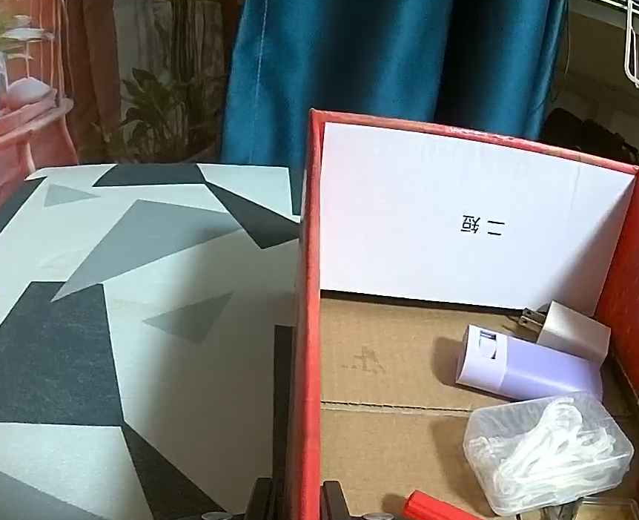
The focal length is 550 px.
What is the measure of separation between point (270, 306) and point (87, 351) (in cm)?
12.4

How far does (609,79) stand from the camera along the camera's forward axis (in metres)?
1.133

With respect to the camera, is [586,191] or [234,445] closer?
[234,445]

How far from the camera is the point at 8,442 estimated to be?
0.250 m

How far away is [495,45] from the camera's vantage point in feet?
1.833

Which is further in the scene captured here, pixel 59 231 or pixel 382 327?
pixel 59 231

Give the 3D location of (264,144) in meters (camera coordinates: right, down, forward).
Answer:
(-0.058, -0.126, 0.590)

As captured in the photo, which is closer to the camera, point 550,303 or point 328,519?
point 328,519

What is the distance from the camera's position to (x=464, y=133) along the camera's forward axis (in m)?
0.329

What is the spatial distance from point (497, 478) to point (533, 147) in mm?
204

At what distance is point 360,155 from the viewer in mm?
331

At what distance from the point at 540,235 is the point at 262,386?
206mm

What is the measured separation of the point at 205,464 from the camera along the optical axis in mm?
257

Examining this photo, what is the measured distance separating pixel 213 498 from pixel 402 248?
193 millimetres

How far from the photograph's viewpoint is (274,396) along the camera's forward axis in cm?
30.0

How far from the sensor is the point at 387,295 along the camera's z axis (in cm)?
37.9

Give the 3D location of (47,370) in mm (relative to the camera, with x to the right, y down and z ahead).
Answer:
(-162, 61, 299)
